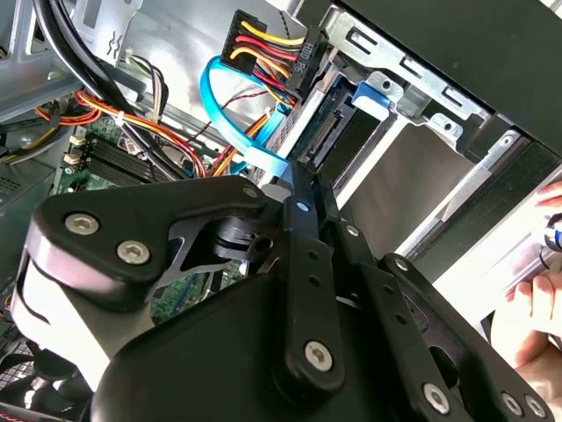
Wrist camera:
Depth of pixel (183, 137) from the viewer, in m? 0.323 m.
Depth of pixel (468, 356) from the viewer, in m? 0.089 m.
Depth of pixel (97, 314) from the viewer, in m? 0.068 m.
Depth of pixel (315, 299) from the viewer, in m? 0.078 m.
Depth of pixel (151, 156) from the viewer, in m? 0.252 m.
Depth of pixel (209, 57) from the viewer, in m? 0.290 m.
